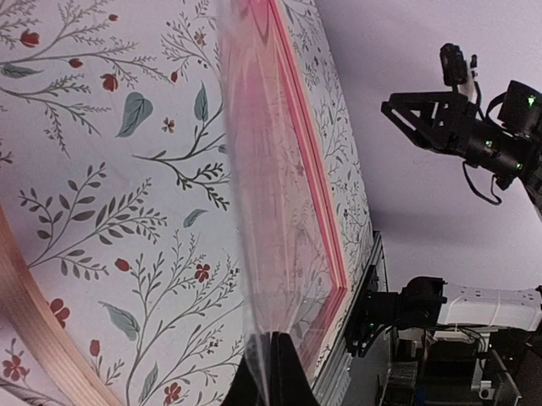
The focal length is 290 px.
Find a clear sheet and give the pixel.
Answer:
(254, 211)

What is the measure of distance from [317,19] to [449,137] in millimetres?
340

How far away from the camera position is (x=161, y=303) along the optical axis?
16.0 centimetres

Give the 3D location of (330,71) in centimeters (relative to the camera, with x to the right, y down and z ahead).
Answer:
(11.1, -22.7, 47.1)

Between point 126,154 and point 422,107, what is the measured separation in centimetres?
31.0

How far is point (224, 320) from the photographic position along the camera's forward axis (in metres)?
0.205

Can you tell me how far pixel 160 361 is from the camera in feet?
0.497

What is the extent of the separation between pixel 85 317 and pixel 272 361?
0.106 meters

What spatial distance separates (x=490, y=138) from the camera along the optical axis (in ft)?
0.902

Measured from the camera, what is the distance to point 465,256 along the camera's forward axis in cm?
57.7

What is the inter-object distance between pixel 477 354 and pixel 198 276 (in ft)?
2.743

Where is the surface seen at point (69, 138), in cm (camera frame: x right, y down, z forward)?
(-10.1, -3.1, 12.1)

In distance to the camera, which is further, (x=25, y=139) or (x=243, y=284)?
(x=243, y=284)

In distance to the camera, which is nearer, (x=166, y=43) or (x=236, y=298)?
(x=166, y=43)

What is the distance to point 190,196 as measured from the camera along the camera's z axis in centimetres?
19.0

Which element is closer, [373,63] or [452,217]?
[373,63]

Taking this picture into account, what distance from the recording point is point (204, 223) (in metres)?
0.199

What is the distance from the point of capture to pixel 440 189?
55.0 centimetres
